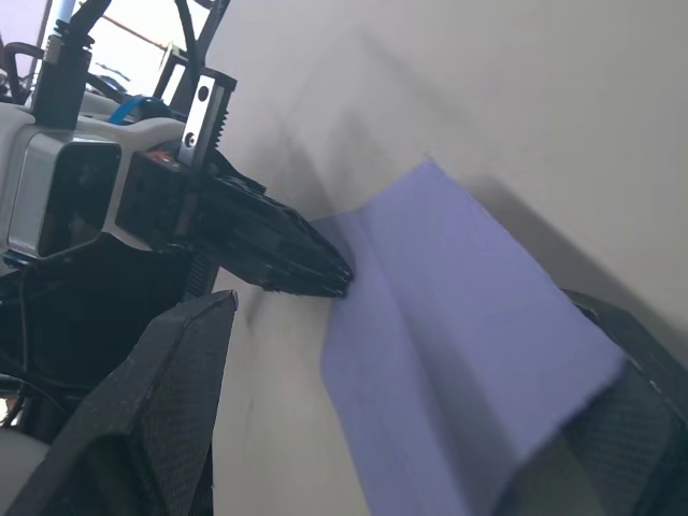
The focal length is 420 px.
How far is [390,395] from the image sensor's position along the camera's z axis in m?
0.126

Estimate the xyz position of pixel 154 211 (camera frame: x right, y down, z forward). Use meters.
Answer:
(-0.082, -0.019, 0.180)

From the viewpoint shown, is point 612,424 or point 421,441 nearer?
point 612,424

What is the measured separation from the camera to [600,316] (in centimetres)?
7.4

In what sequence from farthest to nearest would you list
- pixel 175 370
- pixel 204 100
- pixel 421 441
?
pixel 204 100
pixel 421 441
pixel 175 370

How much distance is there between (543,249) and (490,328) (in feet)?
0.086

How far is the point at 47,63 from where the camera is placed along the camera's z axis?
14.1 cm

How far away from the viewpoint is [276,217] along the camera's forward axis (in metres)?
0.172

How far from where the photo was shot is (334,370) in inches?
6.39

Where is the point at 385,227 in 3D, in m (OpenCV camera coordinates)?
(0.015, -0.010, 0.154)

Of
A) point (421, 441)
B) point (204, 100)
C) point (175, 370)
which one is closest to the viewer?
point (175, 370)

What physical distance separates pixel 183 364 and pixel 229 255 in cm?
11.7

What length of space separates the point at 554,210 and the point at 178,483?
4.07 inches

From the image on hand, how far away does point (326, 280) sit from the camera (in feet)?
0.548

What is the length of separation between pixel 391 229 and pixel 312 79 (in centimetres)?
16.6

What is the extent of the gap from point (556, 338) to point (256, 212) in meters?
0.127

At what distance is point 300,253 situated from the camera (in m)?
0.168

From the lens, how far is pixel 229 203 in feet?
0.591

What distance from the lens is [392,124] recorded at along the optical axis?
0.187 meters

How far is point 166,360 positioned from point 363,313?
0.314 ft

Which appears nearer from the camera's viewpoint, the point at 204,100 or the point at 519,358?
the point at 519,358

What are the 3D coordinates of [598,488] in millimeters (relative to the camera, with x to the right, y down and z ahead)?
(43, 40, 70)
